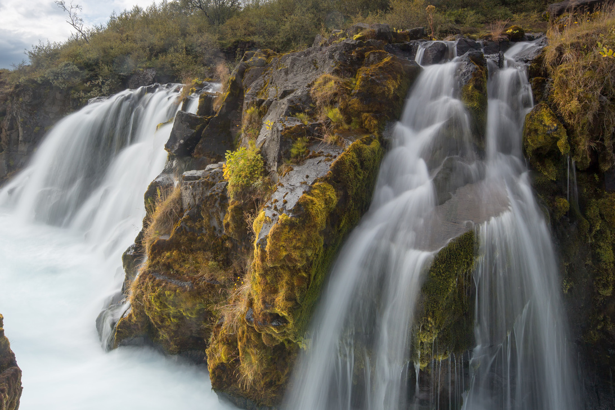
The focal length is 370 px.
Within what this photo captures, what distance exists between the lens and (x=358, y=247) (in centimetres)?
506

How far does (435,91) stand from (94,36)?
70.4ft

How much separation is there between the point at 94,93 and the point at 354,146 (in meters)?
15.0

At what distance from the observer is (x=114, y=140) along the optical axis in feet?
42.1

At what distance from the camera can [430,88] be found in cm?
679

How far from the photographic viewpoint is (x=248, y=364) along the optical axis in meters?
5.19

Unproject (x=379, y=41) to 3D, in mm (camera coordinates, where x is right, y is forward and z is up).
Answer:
(1330, 7102, 3128)

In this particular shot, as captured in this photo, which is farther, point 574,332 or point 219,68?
point 219,68

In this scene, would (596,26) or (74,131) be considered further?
(74,131)

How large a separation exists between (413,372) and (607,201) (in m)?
4.09

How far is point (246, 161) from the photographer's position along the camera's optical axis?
582cm

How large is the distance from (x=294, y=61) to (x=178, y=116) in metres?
3.21

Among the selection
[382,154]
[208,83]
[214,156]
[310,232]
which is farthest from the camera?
[208,83]

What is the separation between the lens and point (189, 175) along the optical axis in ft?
21.9

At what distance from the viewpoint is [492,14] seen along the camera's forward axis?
14954 millimetres

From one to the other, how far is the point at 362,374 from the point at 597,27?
640 centimetres

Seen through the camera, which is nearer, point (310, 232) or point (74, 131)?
point (310, 232)

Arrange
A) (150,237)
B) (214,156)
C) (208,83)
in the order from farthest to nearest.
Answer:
(208,83) > (214,156) > (150,237)

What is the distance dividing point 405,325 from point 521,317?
2106 millimetres

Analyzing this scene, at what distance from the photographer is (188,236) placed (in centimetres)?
637

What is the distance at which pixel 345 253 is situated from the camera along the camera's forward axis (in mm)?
5126

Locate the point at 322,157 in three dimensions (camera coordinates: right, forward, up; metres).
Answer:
(0.18, 5.30, 0.68)

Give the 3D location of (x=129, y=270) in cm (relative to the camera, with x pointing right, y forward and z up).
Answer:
(-370, 734, -135)
